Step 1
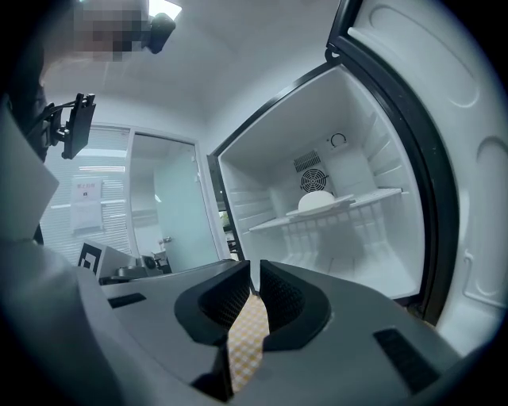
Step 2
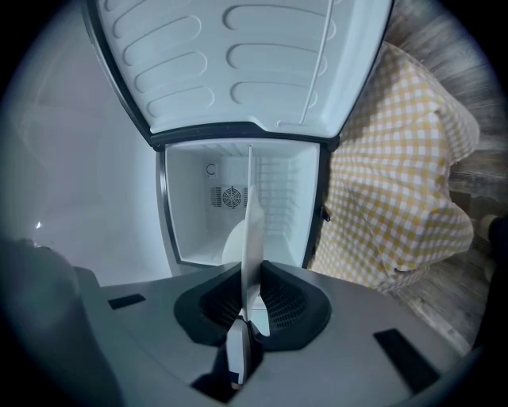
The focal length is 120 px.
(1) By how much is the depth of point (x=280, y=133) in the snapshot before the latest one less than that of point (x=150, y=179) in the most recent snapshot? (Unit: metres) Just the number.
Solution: 0.914
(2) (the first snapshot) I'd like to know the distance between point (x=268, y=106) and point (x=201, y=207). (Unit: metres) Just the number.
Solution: 1.538
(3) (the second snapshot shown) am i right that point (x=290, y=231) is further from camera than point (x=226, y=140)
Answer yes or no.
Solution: yes
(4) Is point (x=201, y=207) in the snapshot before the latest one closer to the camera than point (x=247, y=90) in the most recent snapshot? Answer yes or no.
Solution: no
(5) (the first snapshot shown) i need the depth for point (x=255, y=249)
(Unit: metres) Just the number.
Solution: 0.341
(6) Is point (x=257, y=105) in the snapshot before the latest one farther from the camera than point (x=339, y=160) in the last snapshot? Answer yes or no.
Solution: yes
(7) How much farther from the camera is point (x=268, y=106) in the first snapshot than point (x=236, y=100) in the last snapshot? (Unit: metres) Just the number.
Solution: 0.045
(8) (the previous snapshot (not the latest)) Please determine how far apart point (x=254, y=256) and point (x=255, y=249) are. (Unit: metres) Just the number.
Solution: 0.021
